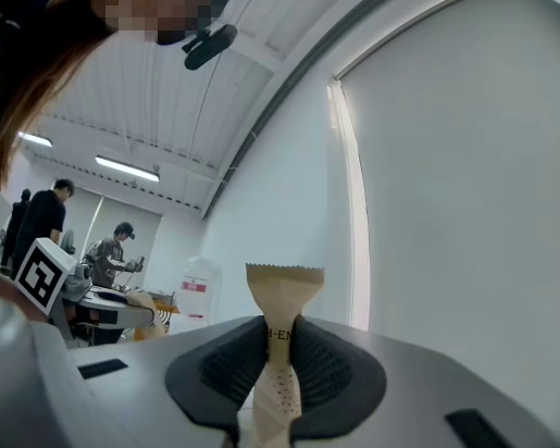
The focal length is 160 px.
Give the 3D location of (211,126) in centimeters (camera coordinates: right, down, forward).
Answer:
(-88.7, -128.9, 190.1)

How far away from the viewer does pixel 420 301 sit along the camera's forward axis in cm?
29.5

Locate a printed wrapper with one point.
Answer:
[276,389]

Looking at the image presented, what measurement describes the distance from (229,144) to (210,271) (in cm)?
177.8

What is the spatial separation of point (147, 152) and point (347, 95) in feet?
9.568

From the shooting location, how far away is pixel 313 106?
2.637ft

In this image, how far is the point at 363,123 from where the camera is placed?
0.653 metres

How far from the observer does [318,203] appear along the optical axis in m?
0.507

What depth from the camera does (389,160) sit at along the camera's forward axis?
49.4 cm

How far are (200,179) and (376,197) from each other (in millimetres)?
3271

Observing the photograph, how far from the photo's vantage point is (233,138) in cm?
207.2

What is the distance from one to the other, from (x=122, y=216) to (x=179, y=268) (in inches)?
84.31

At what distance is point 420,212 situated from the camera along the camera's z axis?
0.367m

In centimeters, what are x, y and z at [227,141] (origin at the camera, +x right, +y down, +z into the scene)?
(-72.3, -115.8, 212.4)

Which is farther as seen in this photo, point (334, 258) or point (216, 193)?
point (216, 193)

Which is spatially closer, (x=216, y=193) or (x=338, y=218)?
(x=338, y=218)

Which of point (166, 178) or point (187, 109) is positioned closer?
point (187, 109)

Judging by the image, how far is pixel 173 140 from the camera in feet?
6.918
